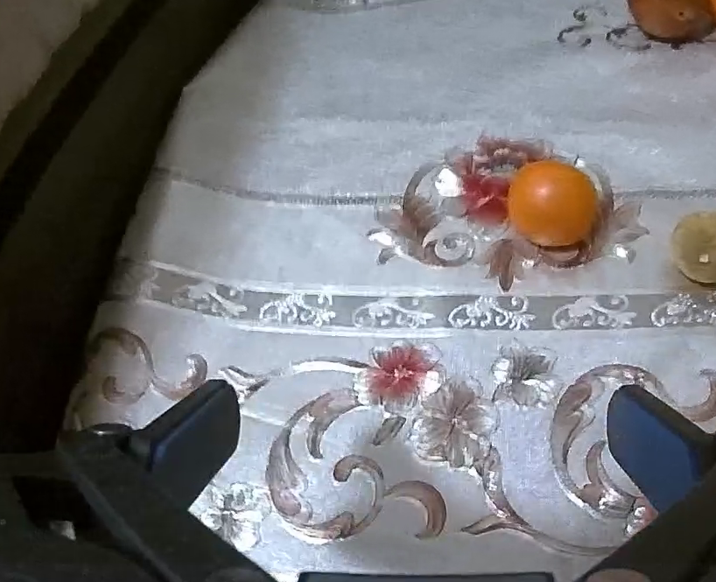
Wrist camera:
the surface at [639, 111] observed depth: 10.4 in
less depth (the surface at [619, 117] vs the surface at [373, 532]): The surface at [373, 532]
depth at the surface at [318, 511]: 7.8 in
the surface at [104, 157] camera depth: 10.1 in
